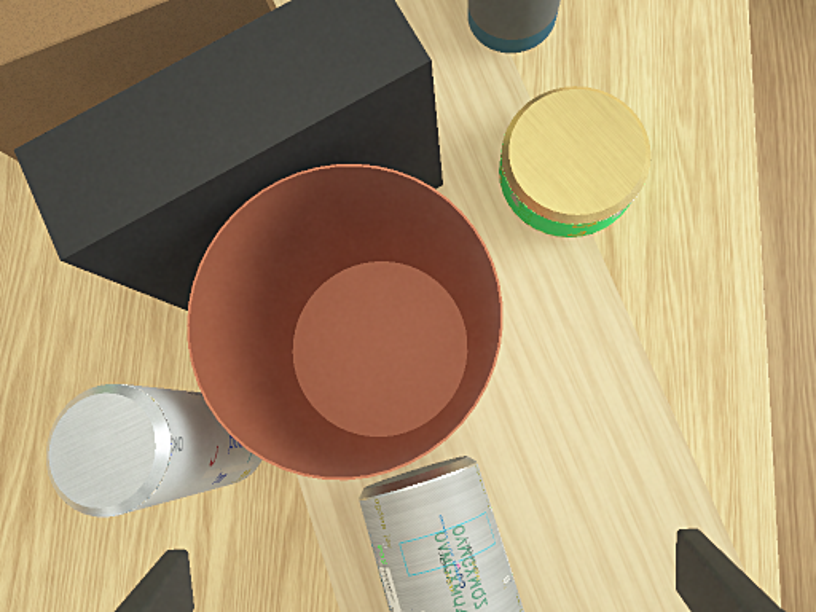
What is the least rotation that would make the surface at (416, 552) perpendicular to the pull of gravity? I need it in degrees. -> 13
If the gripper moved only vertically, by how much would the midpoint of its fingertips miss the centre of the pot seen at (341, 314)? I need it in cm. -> 8.7
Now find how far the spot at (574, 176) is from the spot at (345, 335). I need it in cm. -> 16.4
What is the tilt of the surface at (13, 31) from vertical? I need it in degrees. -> 90
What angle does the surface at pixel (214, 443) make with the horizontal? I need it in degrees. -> 90
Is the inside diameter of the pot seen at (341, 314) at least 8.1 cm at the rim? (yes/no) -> Yes
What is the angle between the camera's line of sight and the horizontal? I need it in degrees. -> 78
